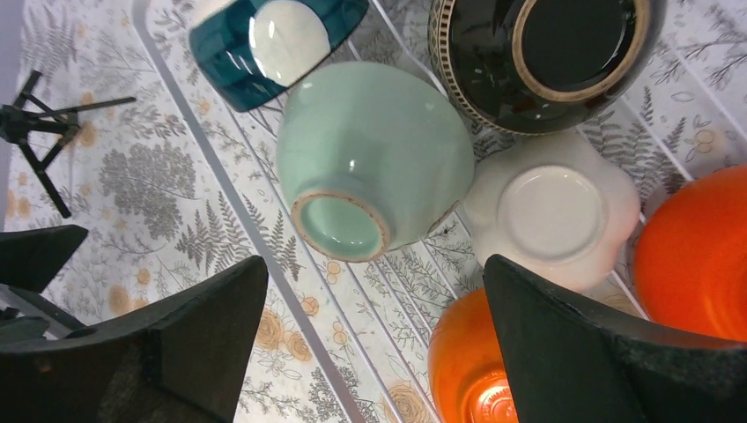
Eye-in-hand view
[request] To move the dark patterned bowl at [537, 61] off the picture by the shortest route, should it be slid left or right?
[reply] right
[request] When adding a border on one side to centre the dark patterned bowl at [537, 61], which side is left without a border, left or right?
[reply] left
